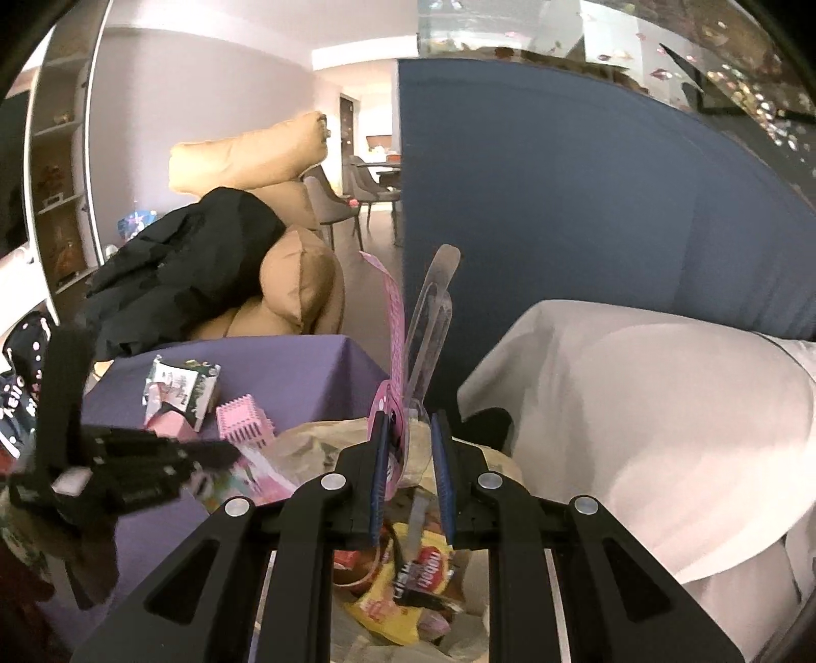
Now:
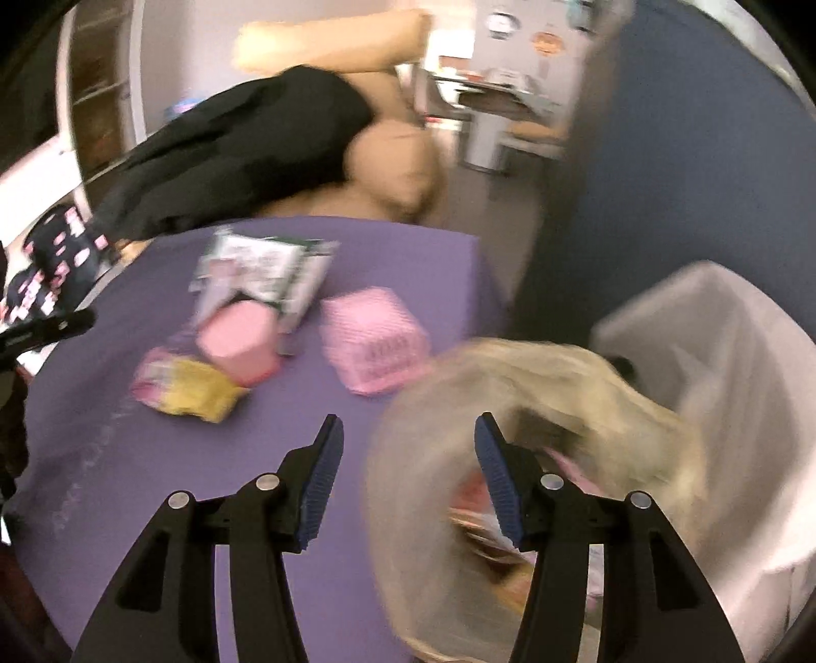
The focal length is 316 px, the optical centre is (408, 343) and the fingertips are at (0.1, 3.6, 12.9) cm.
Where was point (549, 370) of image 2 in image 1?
[356, 438]
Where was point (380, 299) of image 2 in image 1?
[243, 404]
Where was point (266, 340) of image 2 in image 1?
[182, 438]
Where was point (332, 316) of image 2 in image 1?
[219, 418]
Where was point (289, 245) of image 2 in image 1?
[193, 370]
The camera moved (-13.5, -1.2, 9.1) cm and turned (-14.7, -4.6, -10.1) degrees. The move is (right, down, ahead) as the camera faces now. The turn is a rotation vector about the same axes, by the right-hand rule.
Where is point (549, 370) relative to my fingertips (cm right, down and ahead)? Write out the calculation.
Same point in image 1: (356, 438)
Lens distortion: too large to triangulate
Estimated depth ≈ 21.4 cm
Right of the camera ≈ 10.3 cm
Down from the camera ≈ 1.9 cm
Offset = (right, down, depth) - fingertips = (10.3, 1.9, 21.4) - (0.1, 3.6, 12.9) = (10.2, -1.7, 8.5) cm
If I closed now, would that point be between the fingertips? no
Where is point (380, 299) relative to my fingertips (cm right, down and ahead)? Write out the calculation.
Same point in image 1: (243, 404)
Lens distortion: too large to triangulate
Estimated depth ≈ 23.4 cm
Right of the camera = (x - centre x) · depth / focal length = (380 - 408) · 23.4 / 316 = -2.1 cm
Down from the camera = (y - centre y) · depth / focal length = (299 - 343) · 23.4 / 316 = -3.3 cm
Offset = (right, down, depth) - fingertips = (-2.1, -3.3, 23.4) - (0.1, 3.6, 12.9) = (-2.2, -6.9, 10.5) cm
If I closed now, would that point be between the fingertips? no
